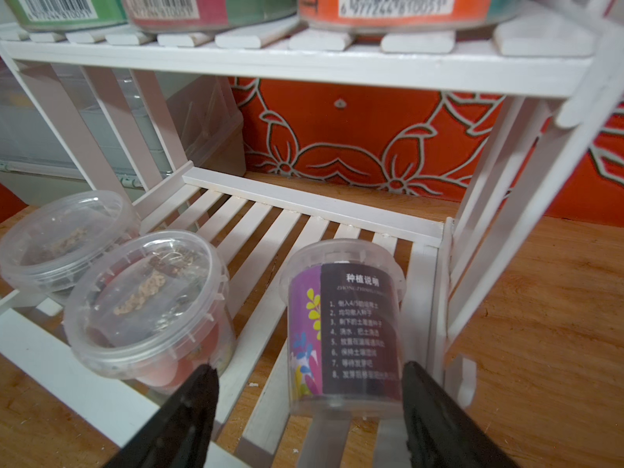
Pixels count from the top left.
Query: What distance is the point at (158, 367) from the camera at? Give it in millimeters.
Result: Close to 108 mm.
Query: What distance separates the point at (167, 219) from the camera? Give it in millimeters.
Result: Close to 271 mm.
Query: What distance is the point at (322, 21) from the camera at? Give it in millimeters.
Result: 89 mm.
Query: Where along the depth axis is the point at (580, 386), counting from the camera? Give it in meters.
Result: Somewhere near 0.264 m.
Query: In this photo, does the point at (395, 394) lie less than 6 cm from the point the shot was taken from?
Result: no
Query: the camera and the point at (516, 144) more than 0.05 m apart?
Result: yes
